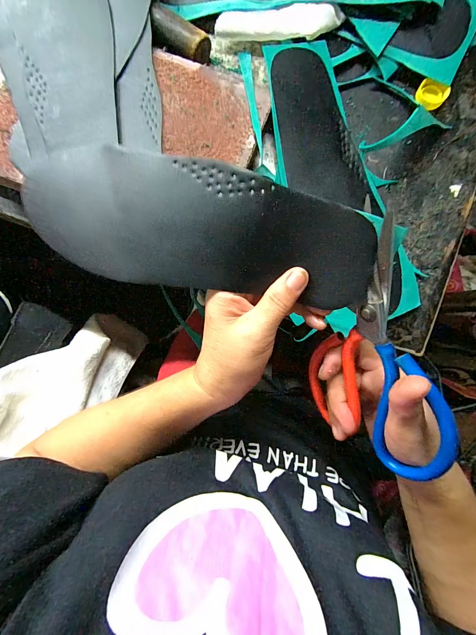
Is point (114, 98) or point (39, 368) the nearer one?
point (114, 98)

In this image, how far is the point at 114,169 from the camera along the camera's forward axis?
0.216 metres

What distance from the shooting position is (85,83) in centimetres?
28.2

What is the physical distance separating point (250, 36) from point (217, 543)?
44.8 cm

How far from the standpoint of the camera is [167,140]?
28.6cm

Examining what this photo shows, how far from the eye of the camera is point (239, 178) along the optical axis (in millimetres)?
191

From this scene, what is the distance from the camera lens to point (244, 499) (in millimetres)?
222

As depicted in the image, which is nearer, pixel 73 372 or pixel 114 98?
pixel 114 98

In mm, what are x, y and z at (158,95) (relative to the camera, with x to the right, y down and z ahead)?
(-80, -223, 289)

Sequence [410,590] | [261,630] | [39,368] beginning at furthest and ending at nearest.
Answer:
[39,368]
[410,590]
[261,630]

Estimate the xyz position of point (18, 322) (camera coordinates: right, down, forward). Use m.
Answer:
(-0.329, 0.007, 0.433)

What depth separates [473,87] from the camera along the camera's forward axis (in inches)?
12.49

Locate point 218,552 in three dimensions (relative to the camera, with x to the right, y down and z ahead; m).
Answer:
(-0.012, 0.149, 0.183)

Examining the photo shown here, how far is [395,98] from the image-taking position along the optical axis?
0.321 metres

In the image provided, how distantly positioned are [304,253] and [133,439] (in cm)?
21.0

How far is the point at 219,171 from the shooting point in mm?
192

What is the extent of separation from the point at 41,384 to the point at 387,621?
18.71 inches

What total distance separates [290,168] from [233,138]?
6.4cm

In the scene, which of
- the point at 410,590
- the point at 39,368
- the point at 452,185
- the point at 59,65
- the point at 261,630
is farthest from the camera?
the point at 39,368

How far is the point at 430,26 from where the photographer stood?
0.303m

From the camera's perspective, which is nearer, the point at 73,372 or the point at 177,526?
the point at 177,526

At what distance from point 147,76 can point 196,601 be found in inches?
16.61

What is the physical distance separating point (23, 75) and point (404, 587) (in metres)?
0.522
